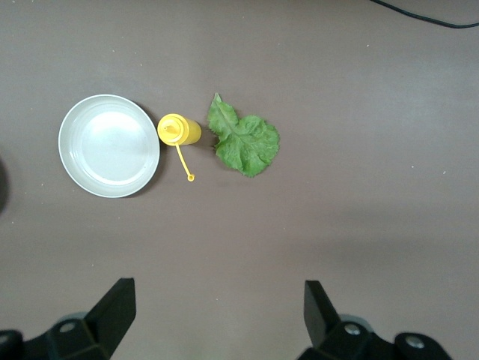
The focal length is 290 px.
Figure out the distance from the fingertips to the lettuce leaf near (x=243, y=143). Use a full sentence. From the fingertips, the distance to the lettuce leaf near (x=243, y=143) comes to 16.5 inches.
Required end-effector translation to the yellow squeeze bottle near (x=177, y=130)? Use a full sentence. Relative to the jaws and in their own frame, the yellow squeeze bottle near (x=177, y=130) is 3.2 inches left, 4.1 inches up and 10.9 inches forward.
